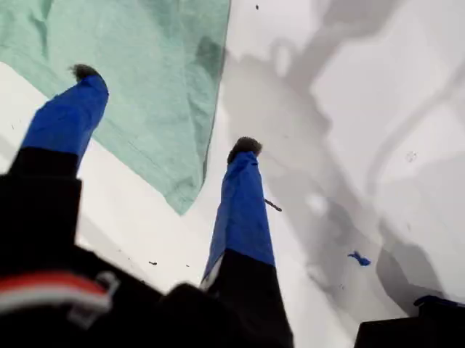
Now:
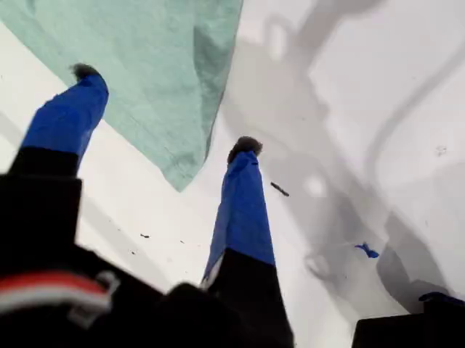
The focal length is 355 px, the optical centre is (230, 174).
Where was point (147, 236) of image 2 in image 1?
[154, 263]
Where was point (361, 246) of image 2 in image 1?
[353, 254]
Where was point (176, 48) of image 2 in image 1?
[172, 83]
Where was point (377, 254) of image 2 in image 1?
[369, 262]
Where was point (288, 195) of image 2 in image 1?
[280, 210]
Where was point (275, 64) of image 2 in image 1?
[257, 90]
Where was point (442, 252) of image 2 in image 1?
[429, 253]
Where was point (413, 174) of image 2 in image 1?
[392, 179]
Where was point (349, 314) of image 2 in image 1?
[348, 324]
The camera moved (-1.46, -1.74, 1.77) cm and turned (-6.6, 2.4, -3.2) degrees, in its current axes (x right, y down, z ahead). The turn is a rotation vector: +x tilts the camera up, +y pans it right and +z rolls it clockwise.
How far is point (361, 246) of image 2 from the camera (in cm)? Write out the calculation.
Match in image 1: (353, 254)
Lens distortion: small
Without the rotation = (353, 254) rotated by (6.6, -2.4, 3.2) degrees = (331, 217)
Disparity in x = 331 - 361 = -30 px
Pixels from centre = 331 - 230 = 101 px
Depth = (focal length * move right - pixels from centre * move ahead) / disparity = (355 * (-1.46) - 101 * 1.77) / (-30) = (-518.3 - 178.77) / (-30) = -697.07 / (-30) = 23.2 cm
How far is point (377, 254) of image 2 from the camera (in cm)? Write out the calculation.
Match in image 1: (369, 262)
Lens distortion: small
Without the rotation = (369, 262) rotated by (6.6, -2.4, 3.2) degrees = (345, 226)
Disparity in x = 345 - 377 = -32 px
Pixels from centre = 345 - 230 = 115 px
Depth = (focal length * move right - pixels from centre * move ahead) / disparity = (355 * (-1.46) - 115 * 1.77) / (-32) = (-518.3 - 203.55) / (-32) = -721.85 / (-32) = 22.6 cm
